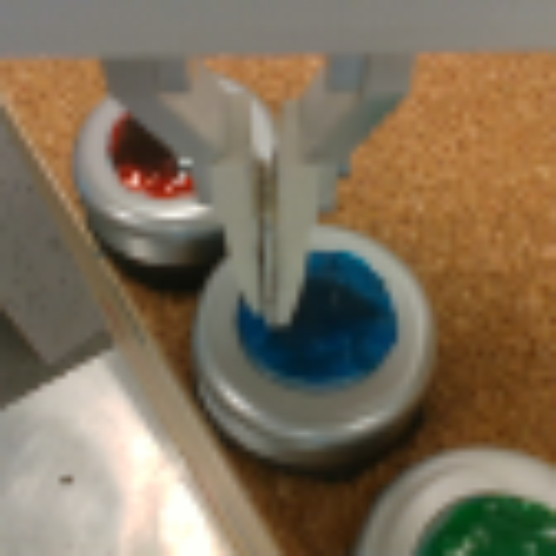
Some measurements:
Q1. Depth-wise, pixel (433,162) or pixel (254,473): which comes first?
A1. pixel (254,473)

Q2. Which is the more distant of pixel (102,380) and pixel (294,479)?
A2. pixel (102,380)

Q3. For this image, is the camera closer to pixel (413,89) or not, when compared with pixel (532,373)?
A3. No.

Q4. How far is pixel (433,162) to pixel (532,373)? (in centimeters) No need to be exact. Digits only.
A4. 9

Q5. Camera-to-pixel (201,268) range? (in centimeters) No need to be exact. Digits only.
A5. 22

